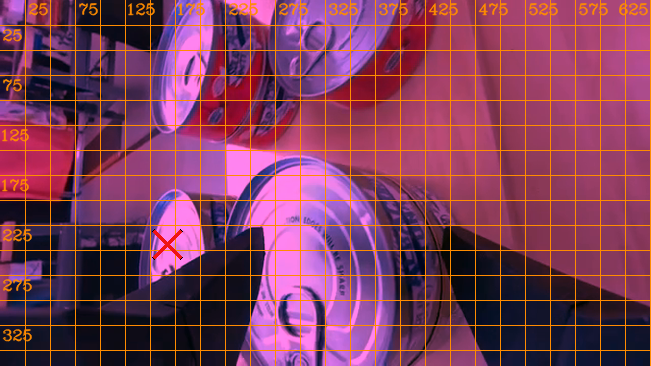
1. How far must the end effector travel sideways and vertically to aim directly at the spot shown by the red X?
9.8 centimetres left and 3.6 centimetres down.
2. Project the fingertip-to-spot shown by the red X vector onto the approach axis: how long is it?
Around 6.1 centimetres.
